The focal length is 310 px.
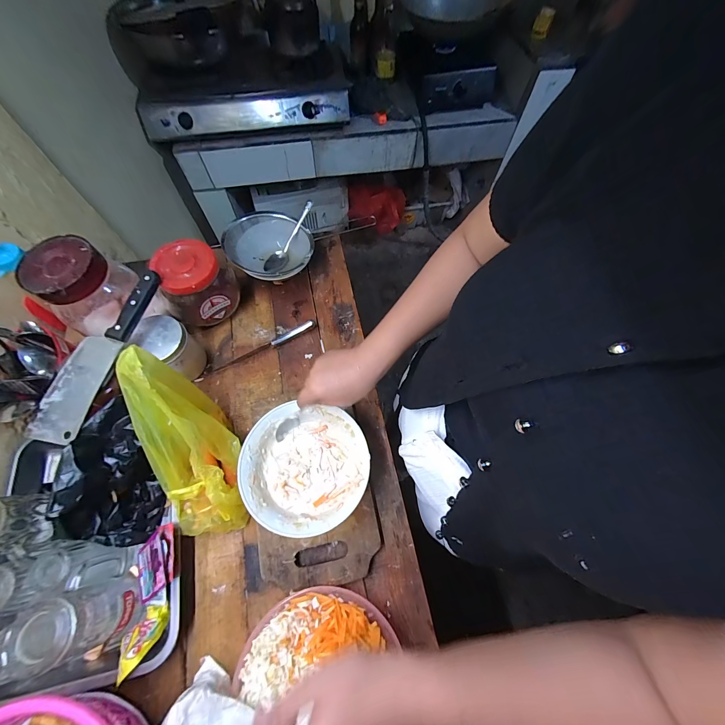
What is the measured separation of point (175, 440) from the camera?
448 millimetres

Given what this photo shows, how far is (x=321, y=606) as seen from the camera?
16.70 inches

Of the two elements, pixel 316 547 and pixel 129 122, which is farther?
pixel 129 122

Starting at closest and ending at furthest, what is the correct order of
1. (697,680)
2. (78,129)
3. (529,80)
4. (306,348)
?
(697,680)
(306,348)
(78,129)
(529,80)

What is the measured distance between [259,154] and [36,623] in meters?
1.302

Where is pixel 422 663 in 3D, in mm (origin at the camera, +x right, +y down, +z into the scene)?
(51, 254, 264)

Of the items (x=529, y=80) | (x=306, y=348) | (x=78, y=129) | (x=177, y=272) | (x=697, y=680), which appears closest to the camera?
(x=697, y=680)

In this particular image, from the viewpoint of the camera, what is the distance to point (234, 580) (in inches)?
18.21

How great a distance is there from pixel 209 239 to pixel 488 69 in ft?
3.994

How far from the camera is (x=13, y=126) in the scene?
57.7cm

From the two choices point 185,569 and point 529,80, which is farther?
point 529,80

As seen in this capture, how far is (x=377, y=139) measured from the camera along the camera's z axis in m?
1.176

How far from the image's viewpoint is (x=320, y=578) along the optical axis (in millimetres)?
450

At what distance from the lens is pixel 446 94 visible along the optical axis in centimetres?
115.8

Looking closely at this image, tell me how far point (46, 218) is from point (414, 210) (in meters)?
1.451

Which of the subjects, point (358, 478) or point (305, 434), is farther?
point (305, 434)

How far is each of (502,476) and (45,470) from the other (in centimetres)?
68.6

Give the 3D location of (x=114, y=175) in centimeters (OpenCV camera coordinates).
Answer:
(-70.7, -53.2, 89.0)

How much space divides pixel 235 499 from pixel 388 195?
4.706 feet

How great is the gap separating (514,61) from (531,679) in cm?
170.4

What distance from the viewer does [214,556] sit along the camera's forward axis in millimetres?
474

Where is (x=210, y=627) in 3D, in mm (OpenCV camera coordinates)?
(-215, 376, 443)

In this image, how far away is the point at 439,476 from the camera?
1.226 feet
